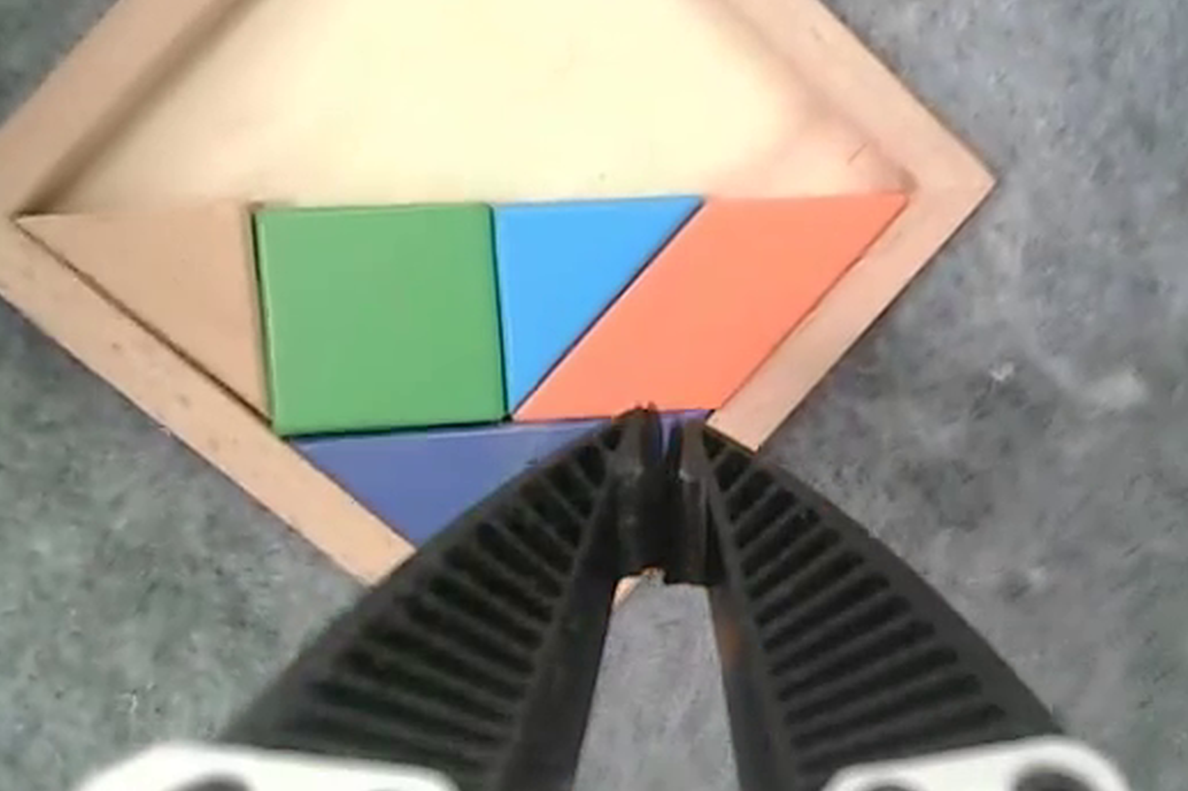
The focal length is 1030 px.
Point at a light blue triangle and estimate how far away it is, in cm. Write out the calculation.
Location: (571, 256)
Opposite edges: (497, 207), (606, 306)
Span in pixels = sqrt((606 - 497)^2 + (306 - 207)^2) = 147 px
Real span: about 2.4 cm
Depth = focal length * real span / span in pixels = 1030 * 2.4 / 147 = 16.8 cm
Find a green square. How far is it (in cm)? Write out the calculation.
Location: (378, 293)
Opposite edges: (264, 324), (496, 307)
Span in pixels = sqrt((496 - 264)^2 + (324 - 307)^2) = 233 px
Real span: about 3.6 cm
Depth = focal length * real span / span in pixels = 1030 * 3.6 / 233 = 15.9 cm
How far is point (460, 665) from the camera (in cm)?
8.8
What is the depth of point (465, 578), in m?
0.097
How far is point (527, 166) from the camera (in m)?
0.176
